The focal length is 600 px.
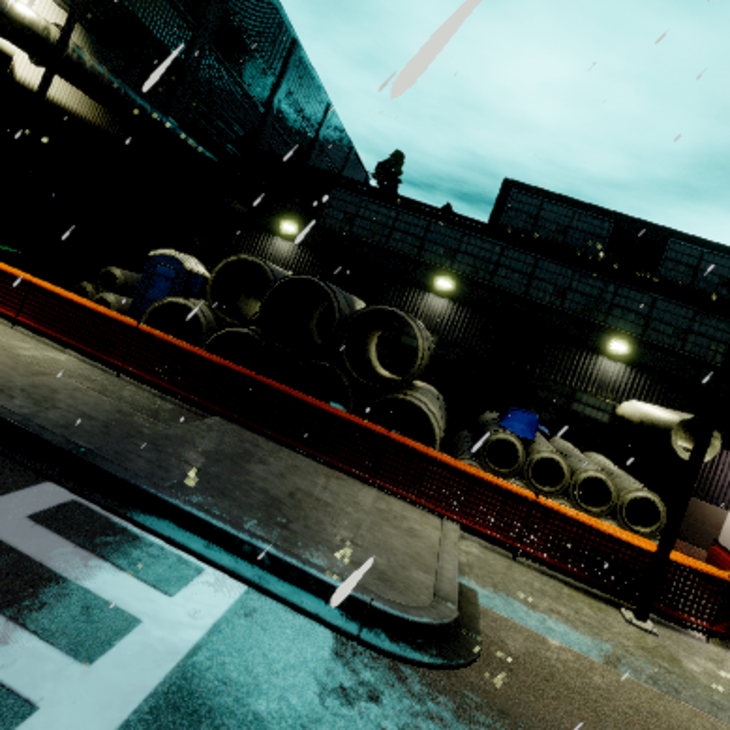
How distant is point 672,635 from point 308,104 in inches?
1206

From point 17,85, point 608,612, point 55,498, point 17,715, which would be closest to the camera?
point 17,715

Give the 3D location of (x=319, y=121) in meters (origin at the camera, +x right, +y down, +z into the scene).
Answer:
(-2.89, -15.52, 35.90)

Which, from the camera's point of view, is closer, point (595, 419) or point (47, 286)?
point (47, 286)

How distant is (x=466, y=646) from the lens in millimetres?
7967

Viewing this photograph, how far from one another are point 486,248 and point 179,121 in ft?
41.9

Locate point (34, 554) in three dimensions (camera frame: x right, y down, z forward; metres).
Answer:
(-3.27, 1.81, 6.09)

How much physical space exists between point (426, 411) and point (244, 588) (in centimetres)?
746

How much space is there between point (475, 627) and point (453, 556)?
68.1 inches

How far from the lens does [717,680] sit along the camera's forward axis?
10351mm

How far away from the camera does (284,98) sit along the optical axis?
30.0 m

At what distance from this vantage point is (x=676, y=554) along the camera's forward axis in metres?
11.9

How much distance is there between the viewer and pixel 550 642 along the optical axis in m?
9.37

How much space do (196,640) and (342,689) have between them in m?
1.46

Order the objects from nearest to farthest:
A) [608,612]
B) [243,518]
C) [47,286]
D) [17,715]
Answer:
[17,715] → [243,518] → [608,612] → [47,286]

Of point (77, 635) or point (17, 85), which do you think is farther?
point (17, 85)

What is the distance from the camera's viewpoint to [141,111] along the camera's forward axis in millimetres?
17428

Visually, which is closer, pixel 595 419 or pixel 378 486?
pixel 378 486

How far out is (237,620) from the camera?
6529 millimetres

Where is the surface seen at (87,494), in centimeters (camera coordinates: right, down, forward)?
(-346, 154, 758)

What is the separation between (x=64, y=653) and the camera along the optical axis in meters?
5.04

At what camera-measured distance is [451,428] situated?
21051 mm

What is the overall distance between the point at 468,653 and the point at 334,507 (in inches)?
127
